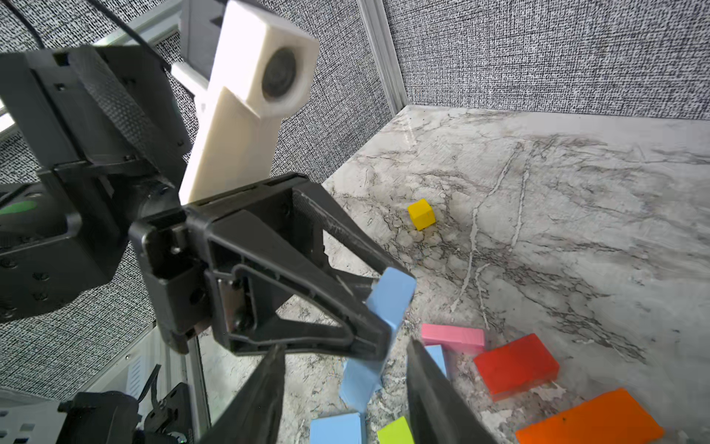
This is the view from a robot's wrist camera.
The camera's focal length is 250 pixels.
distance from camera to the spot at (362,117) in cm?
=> 73.6 cm.
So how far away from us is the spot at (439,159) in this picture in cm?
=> 50.4 cm.
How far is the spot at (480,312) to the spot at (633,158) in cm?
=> 28.7 cm.
